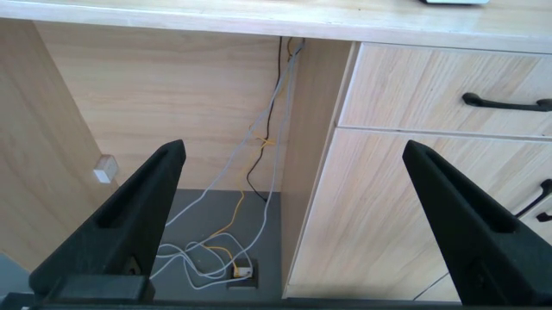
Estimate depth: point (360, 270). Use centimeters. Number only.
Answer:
83.6
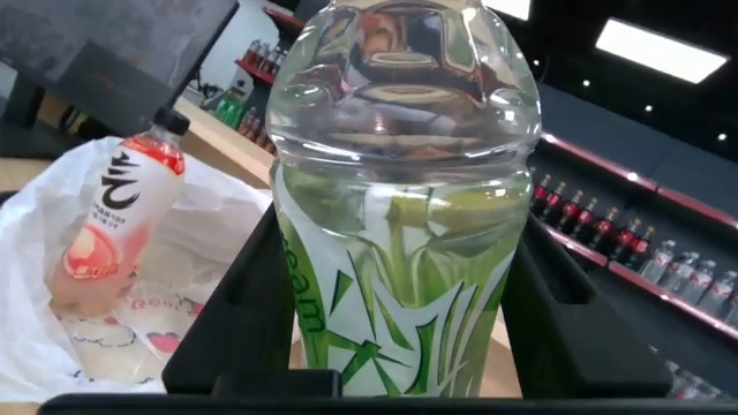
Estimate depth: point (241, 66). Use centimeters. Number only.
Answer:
216.4
